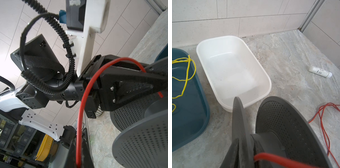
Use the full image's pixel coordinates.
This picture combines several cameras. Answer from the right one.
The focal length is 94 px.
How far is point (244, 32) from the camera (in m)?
0.468
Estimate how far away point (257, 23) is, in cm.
45.9
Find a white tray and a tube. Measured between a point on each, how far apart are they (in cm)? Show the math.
White tray: at (232, 73), depth ≈ 34.1 cm
Tube: at (320, 71), depth ≈ 41.2 cm
Difference across the image ≈ 37.9 cm
Depth difference = 41.2 - 34.1 = 7.1 cm
Straight-line distance = √(difference across the image² + depth difference²) = √(37.9² + 7.1²) = 38.6 cm
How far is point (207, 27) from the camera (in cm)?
37.0
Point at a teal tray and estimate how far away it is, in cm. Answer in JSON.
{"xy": [185, 127], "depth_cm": 23.6}
